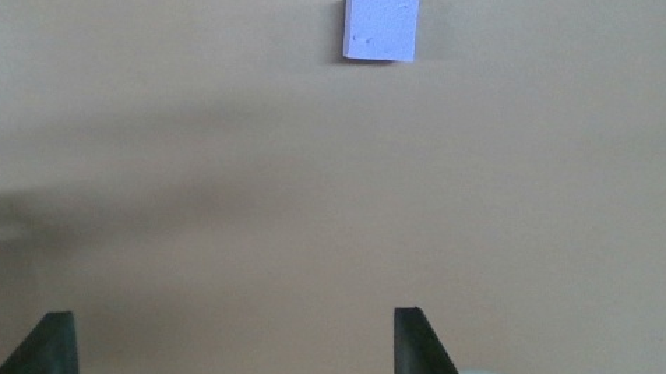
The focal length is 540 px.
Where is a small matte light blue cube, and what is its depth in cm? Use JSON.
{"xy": [379, 20], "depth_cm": 49.2}
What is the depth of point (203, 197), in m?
0.583
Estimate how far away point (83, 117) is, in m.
0.574
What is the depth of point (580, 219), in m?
0.572
